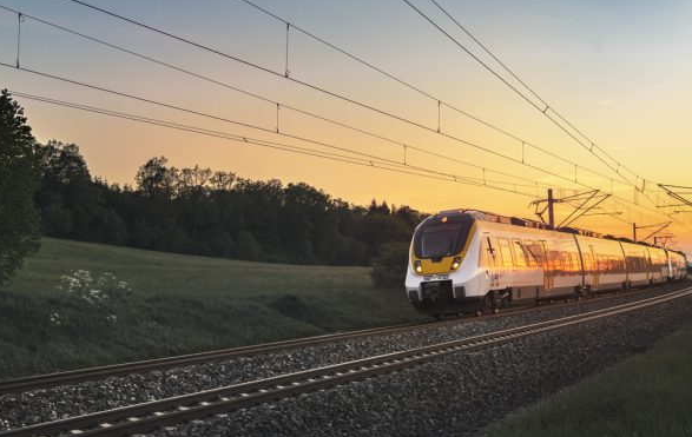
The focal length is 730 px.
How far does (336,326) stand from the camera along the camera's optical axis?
2755 centimetres

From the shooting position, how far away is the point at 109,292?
80.6 feet

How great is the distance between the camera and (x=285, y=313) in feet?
91.7

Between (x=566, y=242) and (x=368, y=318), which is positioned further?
(x=566, y=242)

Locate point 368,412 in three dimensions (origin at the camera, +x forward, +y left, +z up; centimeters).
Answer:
(1128, -34, -300)

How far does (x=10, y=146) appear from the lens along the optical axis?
83.8ft

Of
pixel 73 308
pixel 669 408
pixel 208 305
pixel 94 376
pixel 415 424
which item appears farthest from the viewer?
pixel 208 305

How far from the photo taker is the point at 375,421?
10974mm

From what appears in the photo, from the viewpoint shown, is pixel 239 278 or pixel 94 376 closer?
pixel 94 376

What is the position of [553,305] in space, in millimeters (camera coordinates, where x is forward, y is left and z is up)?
(35154, -9949, -4184)

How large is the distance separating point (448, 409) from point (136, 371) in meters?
6.16

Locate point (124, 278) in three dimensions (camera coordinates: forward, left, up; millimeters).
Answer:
(55830, 17073, -4633)

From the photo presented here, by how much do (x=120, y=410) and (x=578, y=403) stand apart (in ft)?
21.0

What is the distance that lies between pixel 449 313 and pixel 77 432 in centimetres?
2001

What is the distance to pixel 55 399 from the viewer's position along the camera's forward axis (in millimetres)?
11417

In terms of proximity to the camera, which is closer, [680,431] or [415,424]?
[680,431]

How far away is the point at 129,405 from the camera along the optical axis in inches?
428

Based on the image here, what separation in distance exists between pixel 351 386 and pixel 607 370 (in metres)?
5.34

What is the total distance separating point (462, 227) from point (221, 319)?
910 centimetres

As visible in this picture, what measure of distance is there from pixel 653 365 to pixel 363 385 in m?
5.36

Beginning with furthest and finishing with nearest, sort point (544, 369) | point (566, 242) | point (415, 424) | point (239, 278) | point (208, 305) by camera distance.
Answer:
point (239, 278) → point (566, 242) → point (208, 305) → point (544, 369) → point (415, 424)

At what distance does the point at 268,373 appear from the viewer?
14.2 m

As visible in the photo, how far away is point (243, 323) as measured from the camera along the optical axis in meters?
24.7
